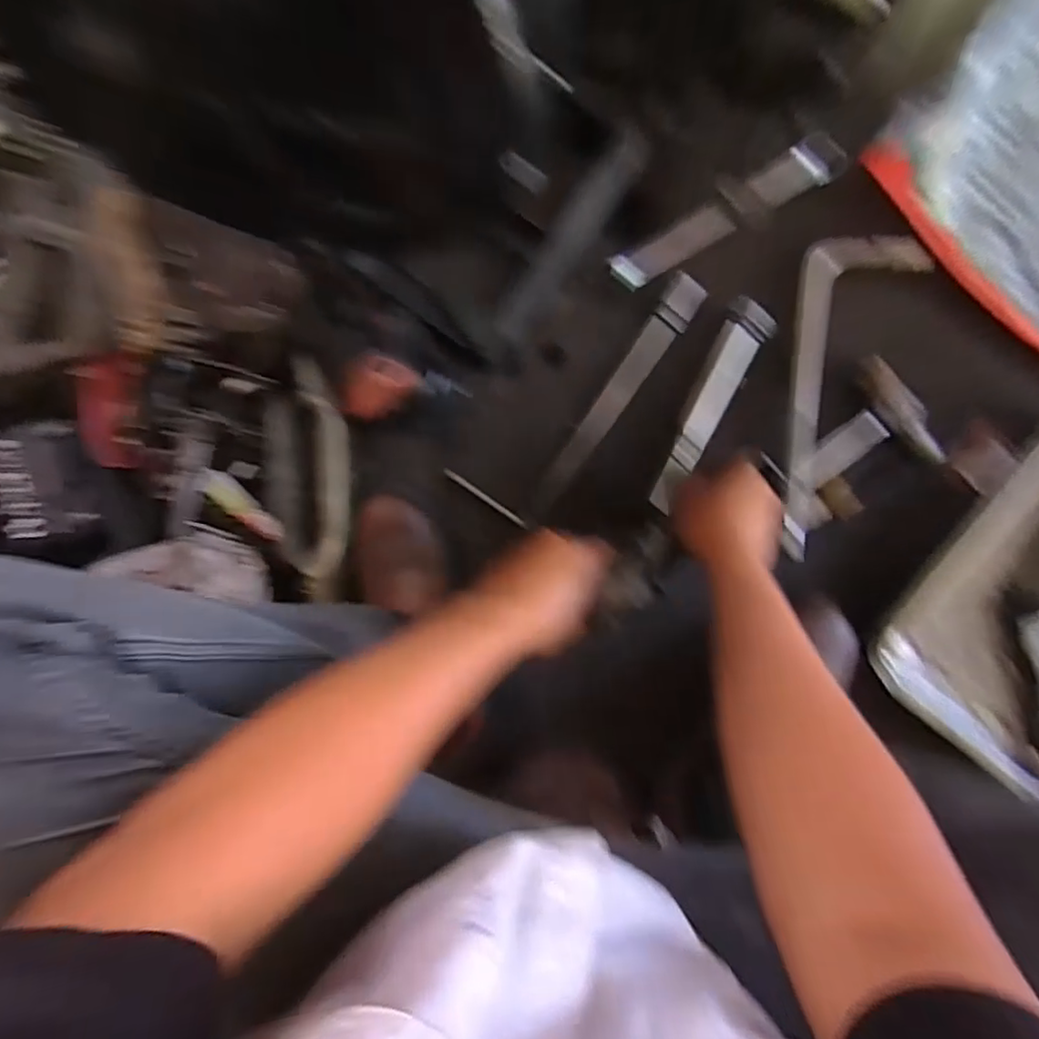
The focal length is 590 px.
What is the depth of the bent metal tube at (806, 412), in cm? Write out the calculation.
Edges: (922, 247), (784, 547)
True size ≈ 32.2 cm
Size in pixels = √((922 − 784)² + (547 − 247)²) = 330 px
Distance = focal length × true size / size in pixels = 590 × 32.2 / 330 = 57.6 cm
